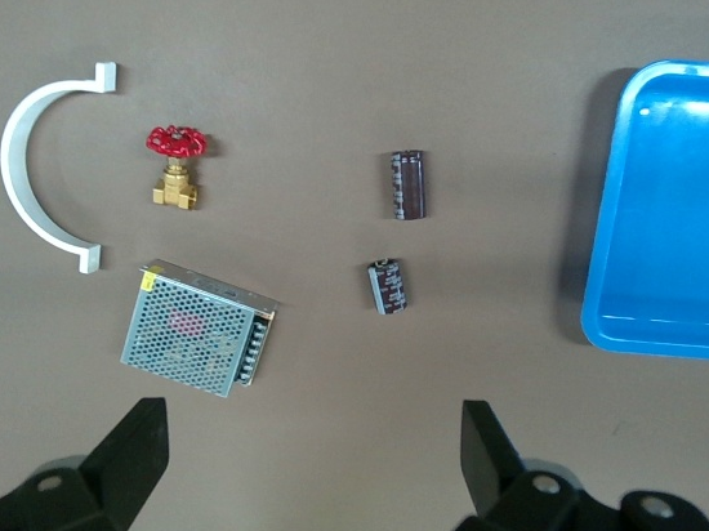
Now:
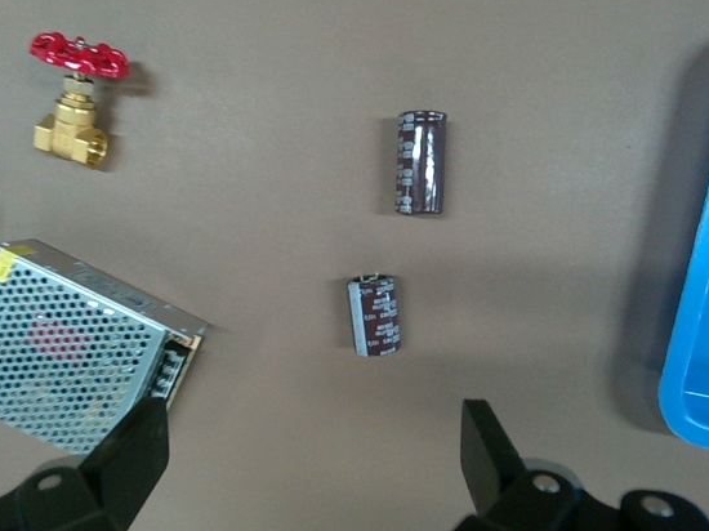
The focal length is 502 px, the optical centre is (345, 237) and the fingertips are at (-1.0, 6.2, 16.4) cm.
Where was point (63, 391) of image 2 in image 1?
[195, 354]
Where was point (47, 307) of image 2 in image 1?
[178, 304]
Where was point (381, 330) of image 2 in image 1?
[392, 297]
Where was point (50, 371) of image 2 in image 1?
[186, 343]
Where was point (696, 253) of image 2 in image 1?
[598, 226]
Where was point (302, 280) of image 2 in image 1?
[337, 267]
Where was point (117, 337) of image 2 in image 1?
[225, 318]
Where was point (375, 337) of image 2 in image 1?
[389, 301]
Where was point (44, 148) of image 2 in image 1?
[159, 202]
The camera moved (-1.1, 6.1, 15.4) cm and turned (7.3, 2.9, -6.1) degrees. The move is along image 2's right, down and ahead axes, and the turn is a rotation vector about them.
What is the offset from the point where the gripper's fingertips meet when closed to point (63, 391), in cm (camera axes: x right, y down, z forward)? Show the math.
Match in image 1: (195, 354)
Lens distortion: small
With the camera's turn undone = (195, 354) rotated by (-7.3, -2.9, 6.1) degrees = (145, 407)
Disparity in x = 145 - 63 = 82 px
Pixels from centre = 145 - 345 = -200 px
Depth = (focal length * move right - pixels from centre * move ahead) / disparity = (502 * (-1.1) - (-200) * 15.4) / 82 = (-552.2 - (-3080)) / 82 = 2527.8 / 82 = 30.8 cm
Right of the camera: about -17.5 cm
Down from the camera: about 9.6 cm
Offset = (right, down, depth) - fingertips = (-17.5, 9.6, 30.8) - (-1.0, 6.2, 16.4) = (-16.5, 3.4, 14.4) cm
If I closed now, would that point be between the fingertips? no
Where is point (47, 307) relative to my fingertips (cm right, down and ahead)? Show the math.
Match in image 1: (178, 304)
Lens distortion: small
With the camera's turn undone = (178, 304) rotated by (-7.3, -2.9, 6.1) degrees = (135, 352)
Disparity in x = 135 - 47 = 88 px
Pixels from centre = 135 - 345 = -210 px
Depth = (focal length * move right - pixels from centre * move ahead) / disparity = (502 * (-1.1) - (-210) * 15.4) / 88 = (-552.2 - (-3234)) / 88 = 2681.8 / 88 = 30.5 cm
Right of the camera: about -18.4 cm
Down from the camera: about 4.3 cm
Offset = (right, down, depth) - fingertips = (-18.4, 4.3, 30.5) - (-1.0, 6.2, 16.4) = (-17.4, -1.9, 14.1) cm
If I closed now, would that point be between the fingertips? no
